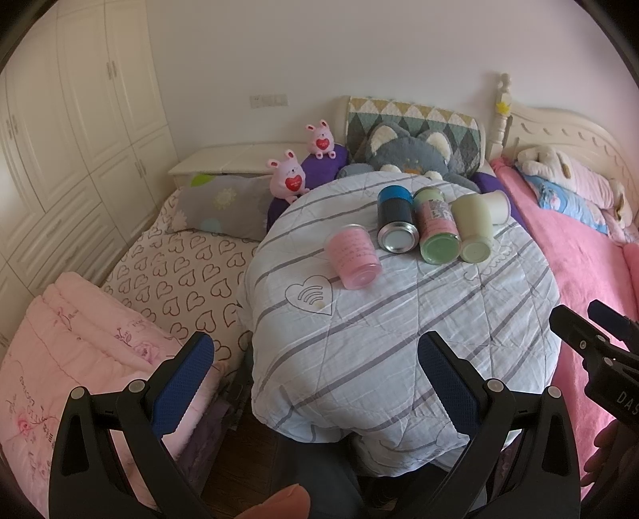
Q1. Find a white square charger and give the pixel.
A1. not in frame

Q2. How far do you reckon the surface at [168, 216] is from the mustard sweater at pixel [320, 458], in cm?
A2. not visible

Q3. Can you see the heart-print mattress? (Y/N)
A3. Y

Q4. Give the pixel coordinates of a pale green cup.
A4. [473, 227]

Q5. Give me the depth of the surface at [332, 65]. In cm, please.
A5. 98.5

